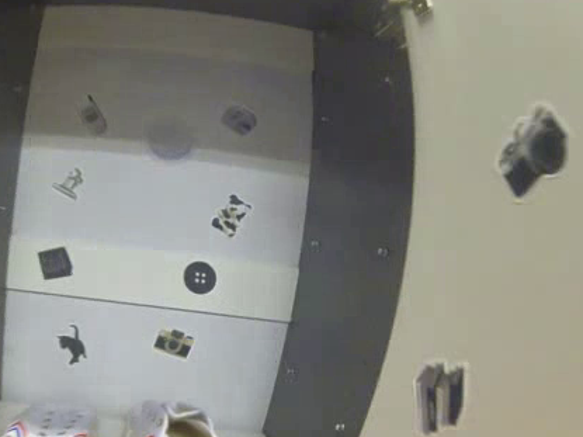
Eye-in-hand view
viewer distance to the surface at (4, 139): 43 cm
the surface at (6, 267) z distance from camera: 47 cm
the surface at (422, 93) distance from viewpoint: 30 cm
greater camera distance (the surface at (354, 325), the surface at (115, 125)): the surface at (115, 125)
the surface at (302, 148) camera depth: 59 cm
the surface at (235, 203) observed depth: 56 cm
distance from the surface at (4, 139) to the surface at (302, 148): 35 cm
